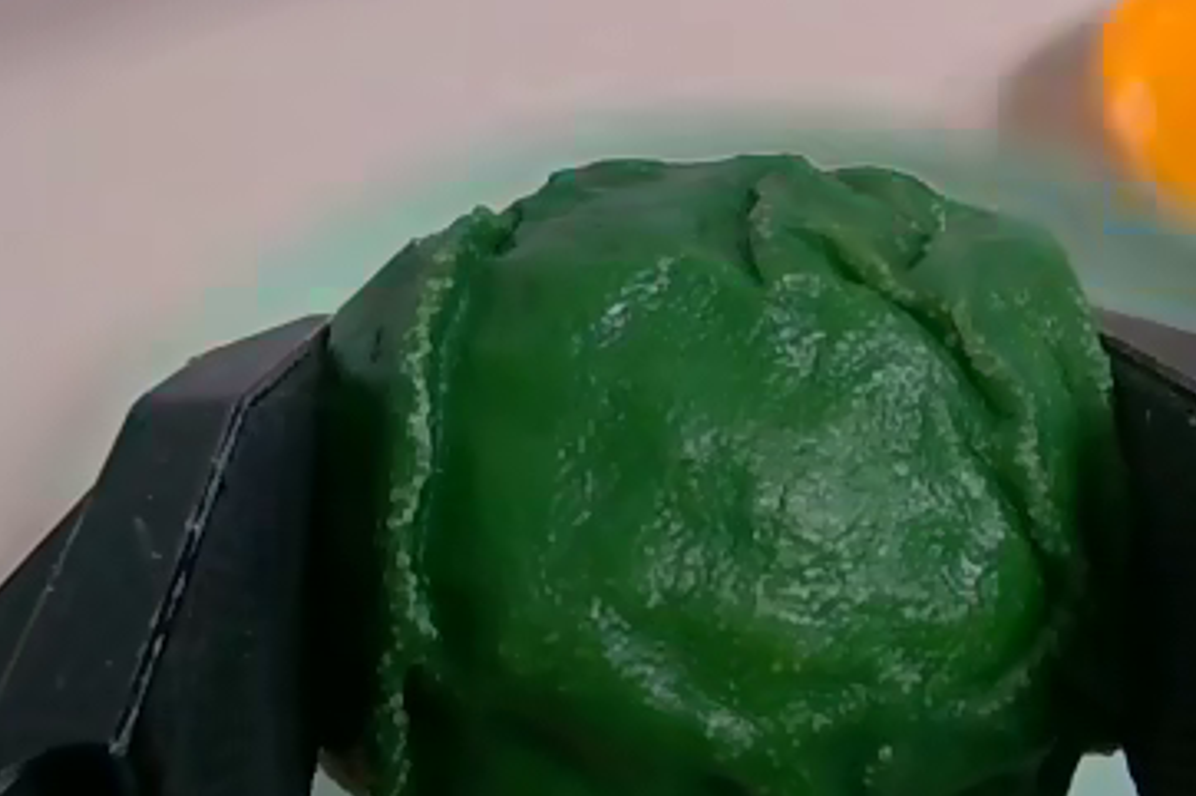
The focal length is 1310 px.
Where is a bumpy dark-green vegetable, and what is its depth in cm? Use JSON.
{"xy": [725, 497], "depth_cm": 7.5}
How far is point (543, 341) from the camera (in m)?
0.079
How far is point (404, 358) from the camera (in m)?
0.079
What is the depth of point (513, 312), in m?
0.081
